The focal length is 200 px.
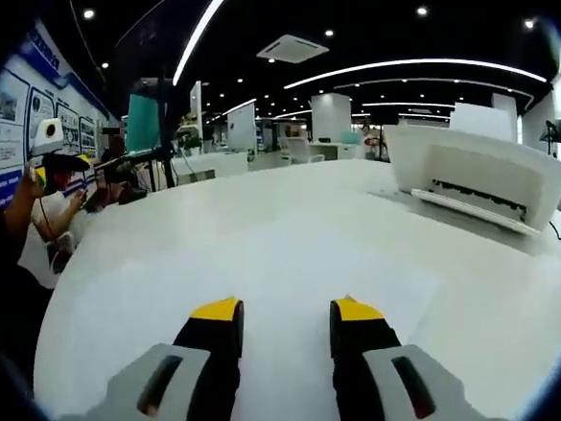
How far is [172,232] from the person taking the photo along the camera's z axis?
26.9cm

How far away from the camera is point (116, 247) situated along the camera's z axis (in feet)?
0.725

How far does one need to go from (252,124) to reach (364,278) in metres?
2.536

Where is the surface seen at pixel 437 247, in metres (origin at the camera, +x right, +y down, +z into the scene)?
(0.183, 0.044, 0.181)

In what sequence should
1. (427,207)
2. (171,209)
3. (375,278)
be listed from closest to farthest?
(375,278), (427,207), (171,209)

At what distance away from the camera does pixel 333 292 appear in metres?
0.146

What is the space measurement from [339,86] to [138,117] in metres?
5.524

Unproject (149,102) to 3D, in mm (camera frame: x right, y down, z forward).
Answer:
(-598, -488, 675)

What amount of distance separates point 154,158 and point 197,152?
94.94 inches

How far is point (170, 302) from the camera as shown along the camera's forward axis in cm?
13.7

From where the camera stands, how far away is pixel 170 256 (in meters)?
0.206

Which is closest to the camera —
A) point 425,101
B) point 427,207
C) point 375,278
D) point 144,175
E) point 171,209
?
point 375,278

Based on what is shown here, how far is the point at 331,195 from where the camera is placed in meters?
0.405

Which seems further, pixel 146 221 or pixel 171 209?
pixel 171 209

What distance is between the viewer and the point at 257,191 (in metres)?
0.462

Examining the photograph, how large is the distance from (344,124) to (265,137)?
7.361ft

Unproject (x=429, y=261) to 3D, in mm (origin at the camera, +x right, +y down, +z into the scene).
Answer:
(152, 52, 162)

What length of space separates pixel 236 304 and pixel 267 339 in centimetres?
3.6

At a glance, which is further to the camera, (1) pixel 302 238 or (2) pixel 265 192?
(2) pixel 265 192

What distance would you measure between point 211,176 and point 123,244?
74.30 inches

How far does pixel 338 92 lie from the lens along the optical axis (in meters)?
4.859

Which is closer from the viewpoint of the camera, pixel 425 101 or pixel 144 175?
pixel 144 175

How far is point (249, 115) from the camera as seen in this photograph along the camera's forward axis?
7.815 ft
